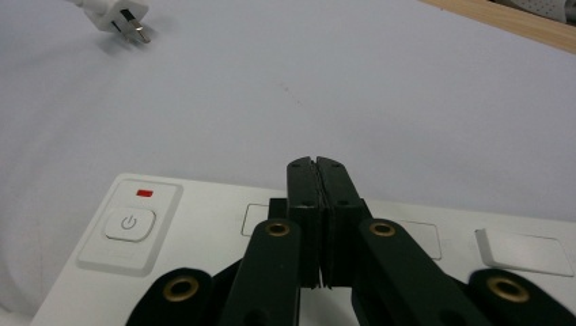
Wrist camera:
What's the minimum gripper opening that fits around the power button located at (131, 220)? About 1.8 cm across.
